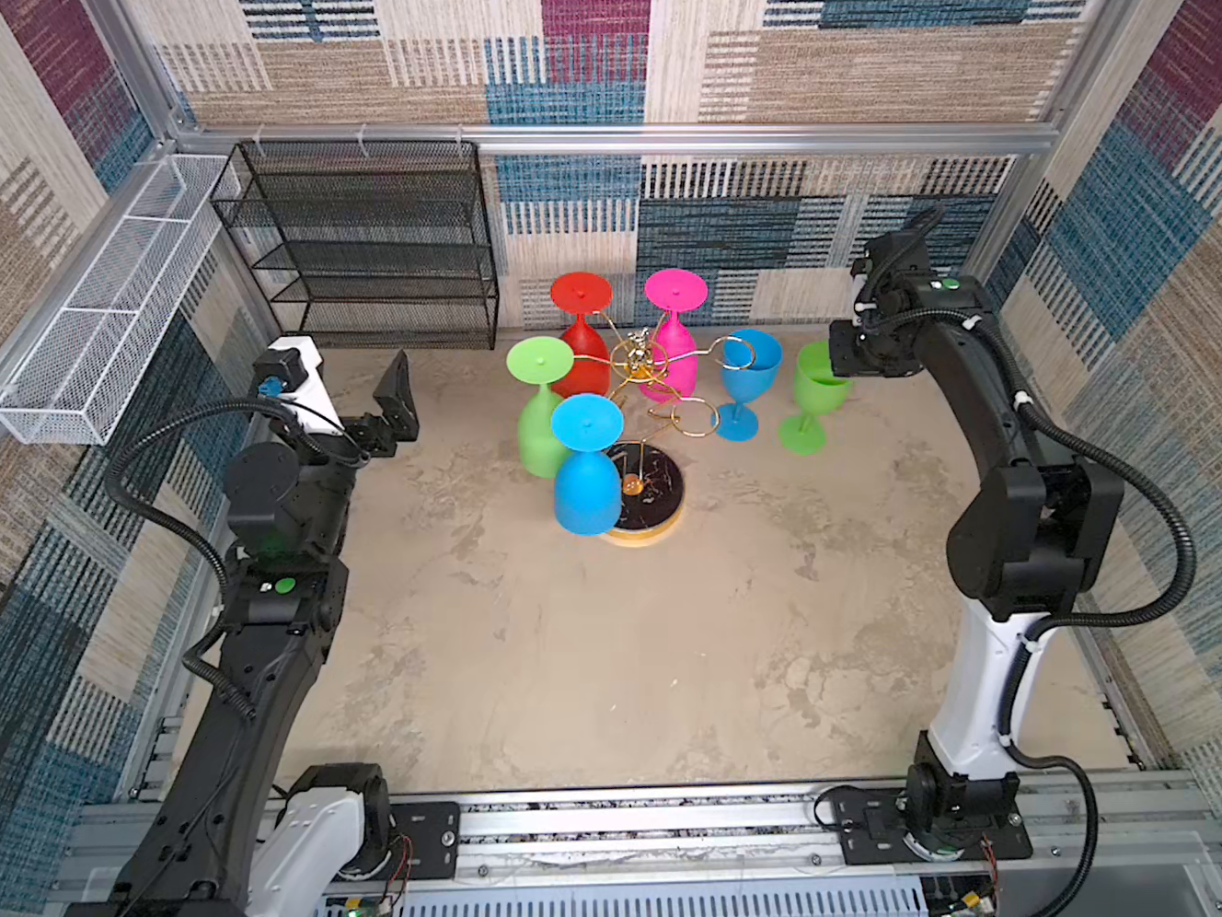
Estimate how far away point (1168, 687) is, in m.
0.813
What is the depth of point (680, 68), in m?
0.905
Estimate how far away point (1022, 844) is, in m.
0.739
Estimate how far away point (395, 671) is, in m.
0.867
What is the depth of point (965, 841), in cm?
69.2
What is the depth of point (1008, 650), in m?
0.584
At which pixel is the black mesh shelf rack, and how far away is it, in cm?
(370, 245), 111.8 cm
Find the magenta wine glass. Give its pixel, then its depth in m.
(674, 291), 0.851 m
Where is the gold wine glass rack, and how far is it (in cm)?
(651, 477), 103.0 cm
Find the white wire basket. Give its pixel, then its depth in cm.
(65, 397), 70.2 cm
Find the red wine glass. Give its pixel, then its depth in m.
(582, 294), 0.849 m
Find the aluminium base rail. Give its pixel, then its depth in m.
(634, 857), 0.742 m
